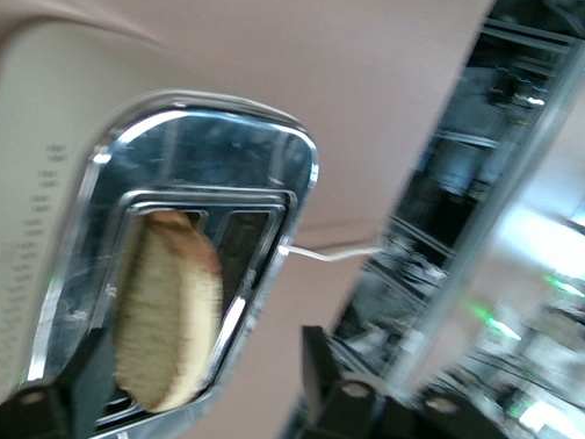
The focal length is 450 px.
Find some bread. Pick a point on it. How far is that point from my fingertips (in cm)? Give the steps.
Where the fingertips would meet: at (206, 344), depth ≈ 16.4 cm
Bread: at (166, 309), depth ≈ 21.7 cm
Ahead = object depth - fingertip depth = 21.7 - 16.4 = 5.3 cm
Right of the fingertips ≈ -2.3 cm
Down from the fingertips ≈ 0.3 cm
Total distance = √(ahead² + right² + down²) = √(5.3² + (-2.3)² + 0.3²) = 5.8 cm
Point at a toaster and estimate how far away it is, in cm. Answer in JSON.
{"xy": [84, 250], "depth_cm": 19.5}
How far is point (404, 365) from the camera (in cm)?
139.3
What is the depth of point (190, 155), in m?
0.20
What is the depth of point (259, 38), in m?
0.43
